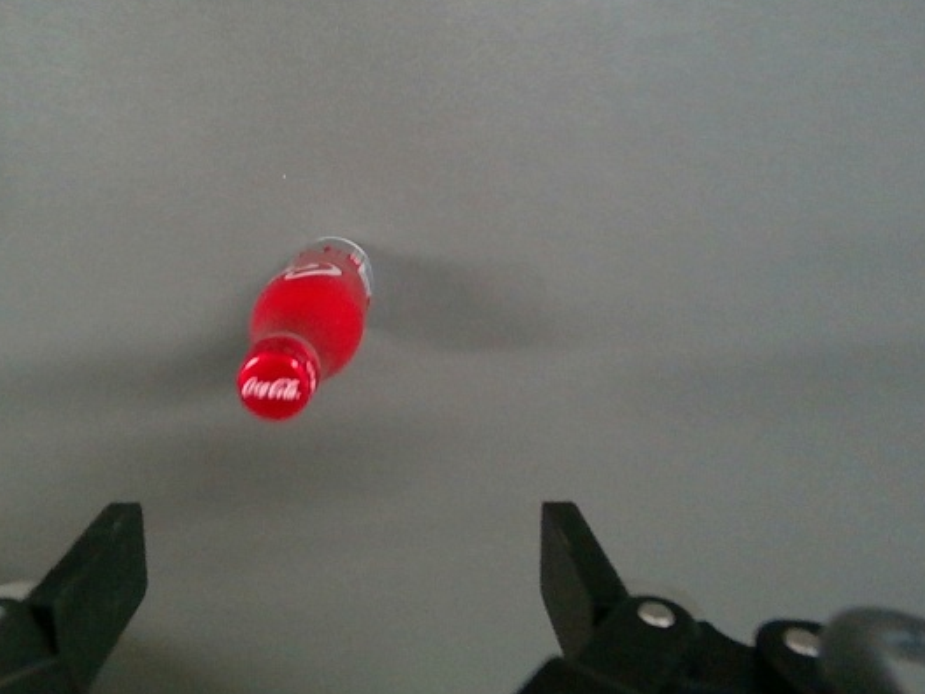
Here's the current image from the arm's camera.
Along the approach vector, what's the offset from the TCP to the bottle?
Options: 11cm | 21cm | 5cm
11cm
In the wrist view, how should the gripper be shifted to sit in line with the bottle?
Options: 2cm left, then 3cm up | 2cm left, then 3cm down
2cm left, then 3cm up
